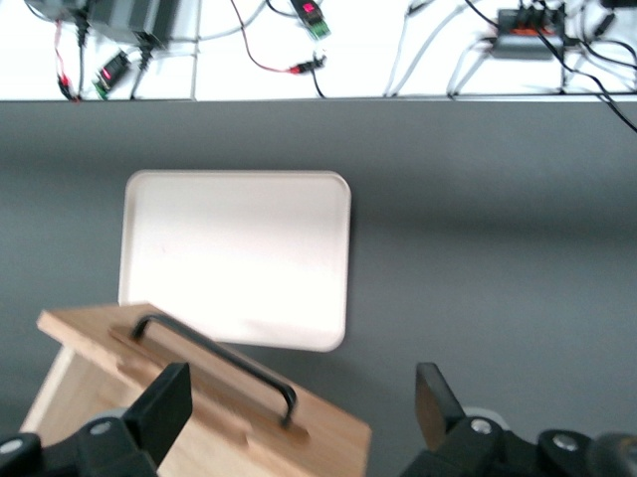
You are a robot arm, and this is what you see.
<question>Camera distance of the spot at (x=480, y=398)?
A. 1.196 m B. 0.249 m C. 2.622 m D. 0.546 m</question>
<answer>D</answer>
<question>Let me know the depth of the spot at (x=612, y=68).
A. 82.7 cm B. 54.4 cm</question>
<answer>B</answer>
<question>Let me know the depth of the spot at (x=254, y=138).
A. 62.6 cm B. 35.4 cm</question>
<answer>A</answer>
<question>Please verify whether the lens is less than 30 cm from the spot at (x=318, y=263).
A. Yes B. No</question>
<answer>B</answer>
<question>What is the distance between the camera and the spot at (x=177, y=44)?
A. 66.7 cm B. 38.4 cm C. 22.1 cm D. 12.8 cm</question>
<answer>A</answer>
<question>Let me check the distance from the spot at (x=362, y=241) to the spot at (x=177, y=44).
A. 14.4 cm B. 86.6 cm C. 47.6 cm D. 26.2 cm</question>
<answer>C</answer>
